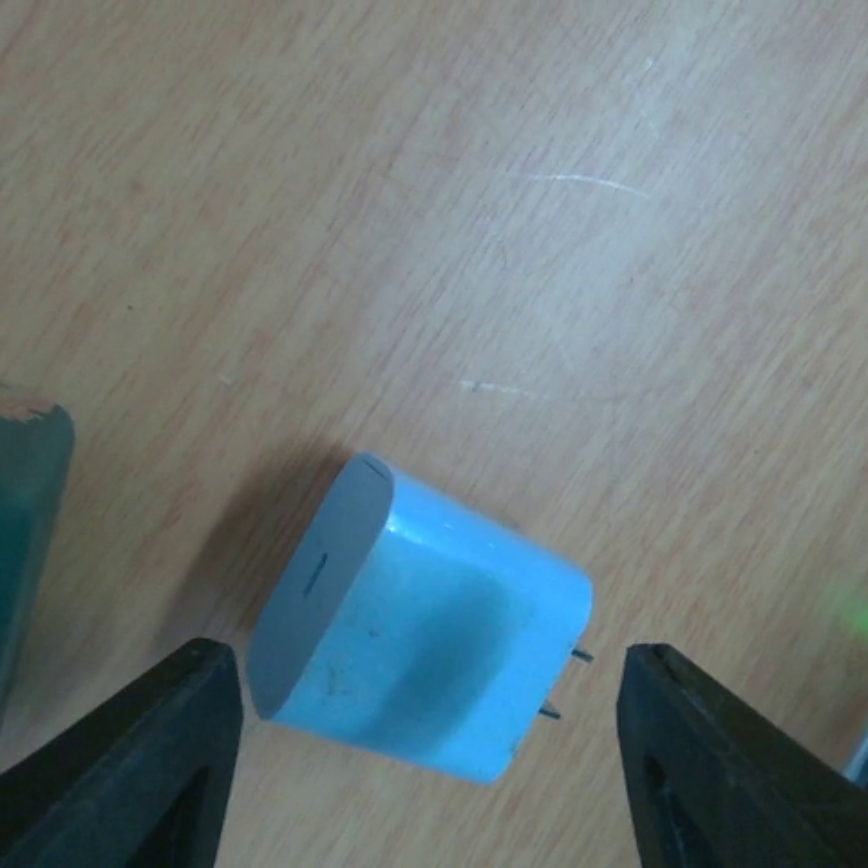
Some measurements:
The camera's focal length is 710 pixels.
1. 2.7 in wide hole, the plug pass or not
Yes.
